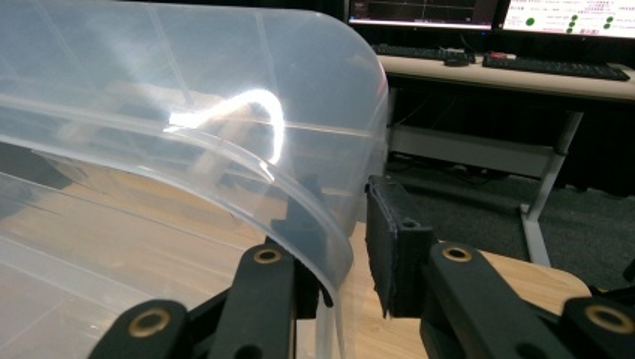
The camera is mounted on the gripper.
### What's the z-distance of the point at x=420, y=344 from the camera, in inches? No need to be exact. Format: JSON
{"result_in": 13}

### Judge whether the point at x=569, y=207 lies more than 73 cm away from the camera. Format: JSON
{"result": true}

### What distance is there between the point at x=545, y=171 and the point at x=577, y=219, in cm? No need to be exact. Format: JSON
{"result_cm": 42}

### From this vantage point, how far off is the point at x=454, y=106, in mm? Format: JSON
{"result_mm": 1788}

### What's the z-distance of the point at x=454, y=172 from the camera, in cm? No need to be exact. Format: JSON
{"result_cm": 205}

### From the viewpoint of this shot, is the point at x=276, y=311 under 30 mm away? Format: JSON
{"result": false}

